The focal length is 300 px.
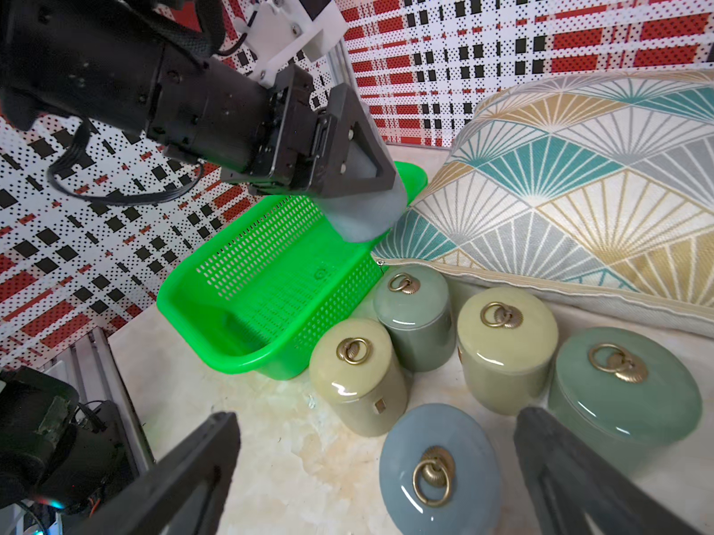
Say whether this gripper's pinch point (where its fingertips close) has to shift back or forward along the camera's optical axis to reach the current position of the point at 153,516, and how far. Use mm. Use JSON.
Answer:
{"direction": "back", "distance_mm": 29}

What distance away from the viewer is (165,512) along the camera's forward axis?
0.070m

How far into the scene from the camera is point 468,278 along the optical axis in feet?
1.031

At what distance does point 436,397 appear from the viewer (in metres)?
0.316

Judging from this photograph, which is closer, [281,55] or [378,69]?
[281,55]

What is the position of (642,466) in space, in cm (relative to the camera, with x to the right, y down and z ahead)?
(20.6, 13.3, 20.6)

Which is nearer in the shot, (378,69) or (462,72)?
(462,72)

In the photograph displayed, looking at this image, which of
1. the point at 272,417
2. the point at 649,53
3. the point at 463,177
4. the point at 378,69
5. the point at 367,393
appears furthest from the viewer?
the point at 378,69

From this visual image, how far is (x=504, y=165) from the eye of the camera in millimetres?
293

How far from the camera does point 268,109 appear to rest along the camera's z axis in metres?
0.194

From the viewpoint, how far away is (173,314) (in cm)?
37.1

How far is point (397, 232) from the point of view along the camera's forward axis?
0.333 meters

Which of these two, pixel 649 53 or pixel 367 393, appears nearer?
pixel 367 393

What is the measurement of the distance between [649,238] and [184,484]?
1.028 feet

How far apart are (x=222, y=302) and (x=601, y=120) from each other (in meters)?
0.536

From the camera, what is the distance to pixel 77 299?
0.543m

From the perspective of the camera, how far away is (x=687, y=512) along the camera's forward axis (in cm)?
20.6

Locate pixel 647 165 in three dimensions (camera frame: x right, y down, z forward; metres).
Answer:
(0.239, -0.078, 0.232)

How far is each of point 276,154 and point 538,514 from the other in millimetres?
187

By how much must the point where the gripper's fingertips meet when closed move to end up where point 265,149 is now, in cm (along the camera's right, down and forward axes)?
(-6.3, -11.9, 9.5)

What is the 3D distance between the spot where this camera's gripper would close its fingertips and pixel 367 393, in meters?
0.162

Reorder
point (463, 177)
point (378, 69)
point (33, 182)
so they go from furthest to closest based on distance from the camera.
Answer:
1. point (378, 69)
2. point (33, 182)
3. point (463, 177)

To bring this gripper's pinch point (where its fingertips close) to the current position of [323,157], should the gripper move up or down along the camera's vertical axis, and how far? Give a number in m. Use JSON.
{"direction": "up", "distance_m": 0.112}

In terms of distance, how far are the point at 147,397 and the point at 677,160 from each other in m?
0.635

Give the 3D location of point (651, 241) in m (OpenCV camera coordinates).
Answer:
(0.229, -0.019, 0.219)

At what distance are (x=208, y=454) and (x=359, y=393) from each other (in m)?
0.177

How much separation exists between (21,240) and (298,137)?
55.1 centimetres
